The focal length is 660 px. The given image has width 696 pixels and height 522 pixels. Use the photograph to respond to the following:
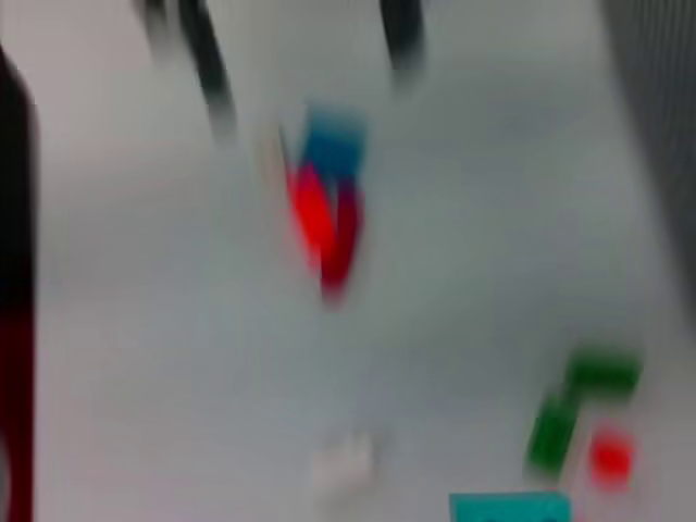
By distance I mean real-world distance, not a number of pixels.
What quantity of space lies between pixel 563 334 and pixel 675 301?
0.07 m

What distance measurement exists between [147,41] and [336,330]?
22.5 cm

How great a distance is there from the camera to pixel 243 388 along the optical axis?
0.35 meters

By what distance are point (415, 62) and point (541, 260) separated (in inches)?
5.82

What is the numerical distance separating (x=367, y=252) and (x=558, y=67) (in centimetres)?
17.0

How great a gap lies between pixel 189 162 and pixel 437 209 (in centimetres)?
15.0

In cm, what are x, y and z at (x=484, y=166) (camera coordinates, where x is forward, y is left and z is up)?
(39.1, -7.7, 5.8)

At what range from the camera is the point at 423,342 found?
35.6 cm

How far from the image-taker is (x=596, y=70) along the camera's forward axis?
16.23 inches

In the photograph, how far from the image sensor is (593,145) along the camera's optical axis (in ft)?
1.29

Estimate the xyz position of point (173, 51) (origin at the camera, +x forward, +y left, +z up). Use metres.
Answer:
(0.421, 0.115, 0.135)

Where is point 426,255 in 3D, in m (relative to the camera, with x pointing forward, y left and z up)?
(0.373, -0.041, 0.006)

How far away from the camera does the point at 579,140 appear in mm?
395

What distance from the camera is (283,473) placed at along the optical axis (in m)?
0.33

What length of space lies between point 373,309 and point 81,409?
16.2 centimetres

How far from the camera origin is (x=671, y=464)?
0.33 meters

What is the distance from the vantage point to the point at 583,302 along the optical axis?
1.188 feet

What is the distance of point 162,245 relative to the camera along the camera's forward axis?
14.89 inches
